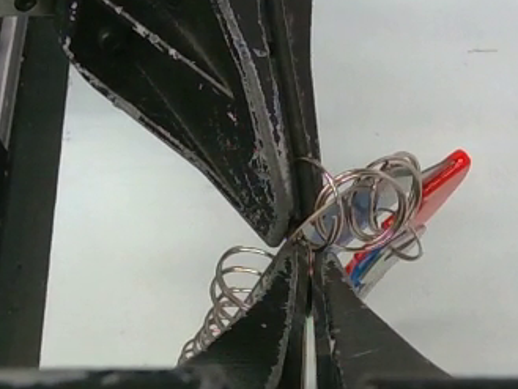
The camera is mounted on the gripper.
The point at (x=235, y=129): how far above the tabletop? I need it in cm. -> 23.4cm
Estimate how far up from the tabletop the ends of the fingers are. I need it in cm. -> 22.3cm
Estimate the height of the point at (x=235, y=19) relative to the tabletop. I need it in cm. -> 25.8cm
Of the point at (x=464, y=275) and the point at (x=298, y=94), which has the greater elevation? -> the point at (x=298, y=94)
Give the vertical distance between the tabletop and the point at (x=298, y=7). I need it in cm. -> 25.2cm
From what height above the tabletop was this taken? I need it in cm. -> 36.2cm
